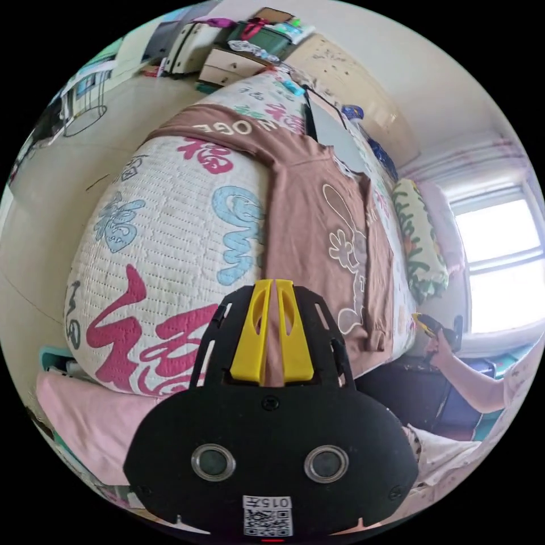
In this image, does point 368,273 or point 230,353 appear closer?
point 230,353

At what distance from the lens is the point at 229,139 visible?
10.15 inches

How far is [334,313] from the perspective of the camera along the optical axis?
1.136ft

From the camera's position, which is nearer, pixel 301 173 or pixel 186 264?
pixel 186 264

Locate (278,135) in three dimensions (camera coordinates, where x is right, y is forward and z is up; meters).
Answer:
(0.012, 0.352, 0.414)

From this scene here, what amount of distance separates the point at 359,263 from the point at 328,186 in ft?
0.83

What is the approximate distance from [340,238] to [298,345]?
1.319 feet

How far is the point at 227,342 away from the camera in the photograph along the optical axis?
0.07 metres

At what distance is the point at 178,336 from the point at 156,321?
0.04 meters

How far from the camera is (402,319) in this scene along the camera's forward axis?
2.511ft

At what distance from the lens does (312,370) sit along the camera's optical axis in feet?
0.20

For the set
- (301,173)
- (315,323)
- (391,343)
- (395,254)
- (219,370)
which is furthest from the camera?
(395,254)

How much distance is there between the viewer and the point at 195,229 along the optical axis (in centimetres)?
21.7

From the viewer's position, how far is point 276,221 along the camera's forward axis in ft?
0.99

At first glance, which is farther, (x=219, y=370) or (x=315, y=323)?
(x=315, y=323)

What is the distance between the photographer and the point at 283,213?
31.4cm

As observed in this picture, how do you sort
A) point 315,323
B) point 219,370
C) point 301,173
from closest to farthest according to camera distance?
point 219,370, point 315,323, point 301,173

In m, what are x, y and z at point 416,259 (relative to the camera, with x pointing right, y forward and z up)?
(1.091, 0.921, 0.139)

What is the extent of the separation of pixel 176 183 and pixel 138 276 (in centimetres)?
15.8

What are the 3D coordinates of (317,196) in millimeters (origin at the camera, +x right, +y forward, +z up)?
(114, 384, 216)

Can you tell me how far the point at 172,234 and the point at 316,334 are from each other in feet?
0.73

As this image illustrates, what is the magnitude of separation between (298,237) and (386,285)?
469 mm

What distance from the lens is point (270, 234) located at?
29.0cm
